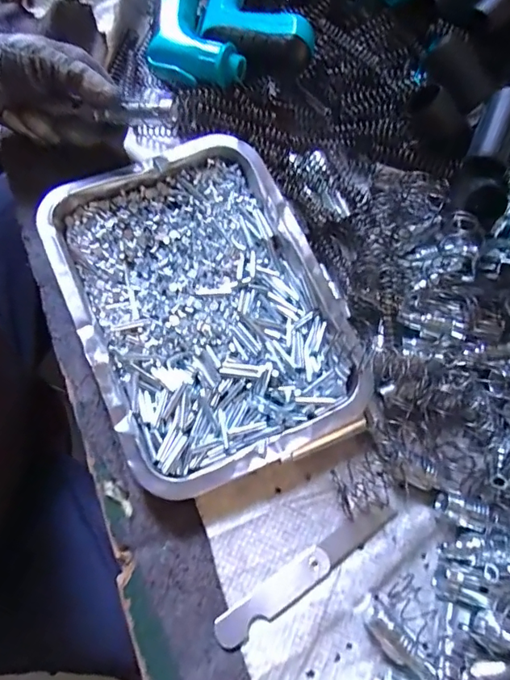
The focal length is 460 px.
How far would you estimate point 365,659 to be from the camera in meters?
0.309

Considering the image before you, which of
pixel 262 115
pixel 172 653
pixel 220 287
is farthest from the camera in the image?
pixel 262 115

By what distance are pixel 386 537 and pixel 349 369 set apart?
12.3cm

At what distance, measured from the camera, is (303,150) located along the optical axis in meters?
0.410

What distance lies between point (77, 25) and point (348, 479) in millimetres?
468

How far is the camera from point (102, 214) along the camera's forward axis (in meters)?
0.376

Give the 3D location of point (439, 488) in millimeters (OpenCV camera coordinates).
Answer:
(135, 108, 338)

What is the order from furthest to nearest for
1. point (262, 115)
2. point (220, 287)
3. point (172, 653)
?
1. point (262, 115)
2. point (220, 287)
3. point (172, 653)

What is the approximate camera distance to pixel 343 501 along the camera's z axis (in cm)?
33.6

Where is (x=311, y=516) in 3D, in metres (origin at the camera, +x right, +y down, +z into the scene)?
(0.040, 0.127, 0.332)

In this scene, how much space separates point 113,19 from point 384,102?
26.6 cm

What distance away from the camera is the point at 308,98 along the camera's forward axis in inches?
17.39

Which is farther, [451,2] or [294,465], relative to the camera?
[451,2]

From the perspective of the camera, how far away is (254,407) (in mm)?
331

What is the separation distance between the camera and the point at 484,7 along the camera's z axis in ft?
1.367

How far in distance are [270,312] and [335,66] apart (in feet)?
0.812

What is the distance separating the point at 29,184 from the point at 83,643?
1.371 feet

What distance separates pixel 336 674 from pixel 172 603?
11.6 centimetres

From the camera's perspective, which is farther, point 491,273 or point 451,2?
point 451,2

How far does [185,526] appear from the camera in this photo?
325 millimetres

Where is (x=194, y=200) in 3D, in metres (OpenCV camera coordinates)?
(-0.051, -0.118, 0.391)

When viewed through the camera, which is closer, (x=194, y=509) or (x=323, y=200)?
(x=194, y=509)

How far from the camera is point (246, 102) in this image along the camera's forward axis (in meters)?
0.410
